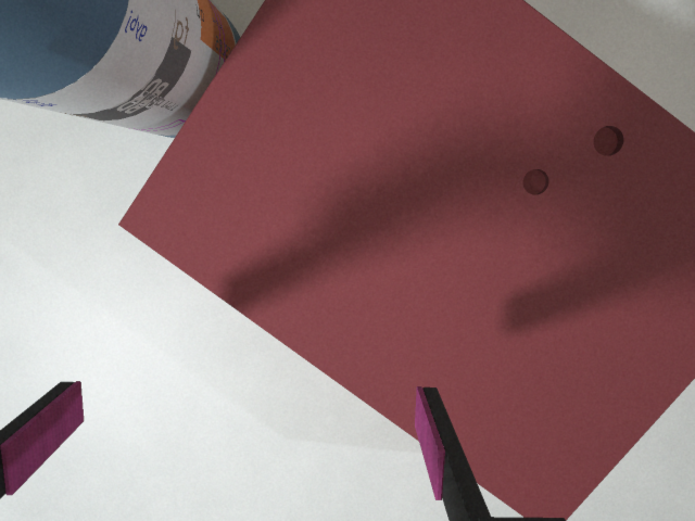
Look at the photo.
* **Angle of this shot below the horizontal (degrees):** 81°
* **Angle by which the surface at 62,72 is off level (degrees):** 90°
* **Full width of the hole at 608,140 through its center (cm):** 0.9 cm
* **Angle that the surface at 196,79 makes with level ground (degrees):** 90°
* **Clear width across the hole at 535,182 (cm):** 0.8 cm
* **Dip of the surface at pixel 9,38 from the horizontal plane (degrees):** 66°
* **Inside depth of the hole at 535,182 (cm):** 0.3 cm
